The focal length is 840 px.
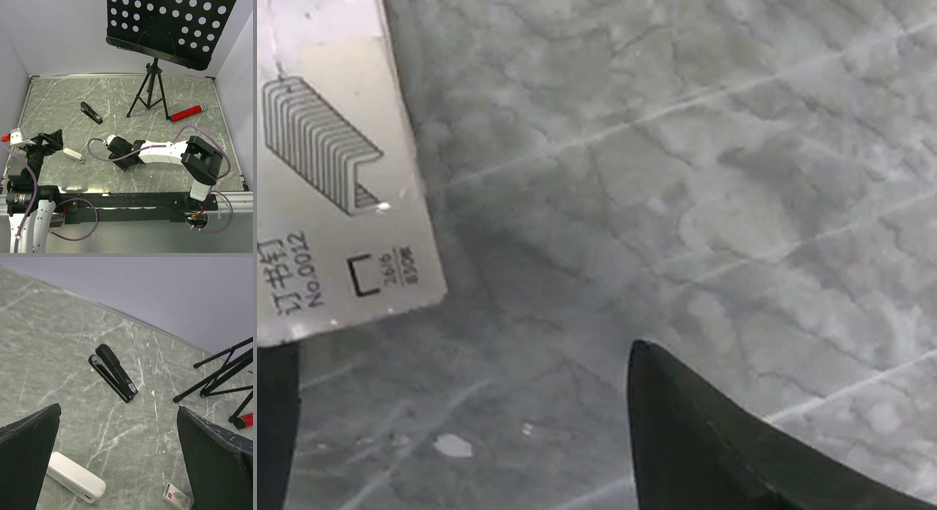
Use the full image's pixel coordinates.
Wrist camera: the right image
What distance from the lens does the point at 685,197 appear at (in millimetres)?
157

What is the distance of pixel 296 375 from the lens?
0.472ft

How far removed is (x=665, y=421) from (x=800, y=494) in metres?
0.04

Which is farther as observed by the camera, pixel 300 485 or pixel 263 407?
pixel 300 485

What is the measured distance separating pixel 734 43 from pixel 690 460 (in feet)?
0.25

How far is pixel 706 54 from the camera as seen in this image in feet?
0.48

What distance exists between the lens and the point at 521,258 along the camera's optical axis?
15.2 centimetres

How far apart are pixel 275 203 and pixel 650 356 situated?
0.06m

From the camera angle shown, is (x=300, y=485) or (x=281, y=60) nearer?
(x=281, y=60)

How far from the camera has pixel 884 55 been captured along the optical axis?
0.16 metres

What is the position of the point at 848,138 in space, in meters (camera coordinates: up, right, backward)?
(0.022, 0.046, -0.163)

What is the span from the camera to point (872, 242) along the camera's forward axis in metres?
0.17

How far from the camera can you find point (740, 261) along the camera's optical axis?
0.17 metres

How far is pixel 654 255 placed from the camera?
0.16m

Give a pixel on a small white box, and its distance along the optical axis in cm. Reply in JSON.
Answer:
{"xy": [290, 135], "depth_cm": 11.6}

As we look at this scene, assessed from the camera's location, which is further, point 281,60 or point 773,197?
point 773,197

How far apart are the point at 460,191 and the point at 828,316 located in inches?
3.28

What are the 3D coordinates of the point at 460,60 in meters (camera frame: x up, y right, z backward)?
(0.031, -0.022, -0.133)
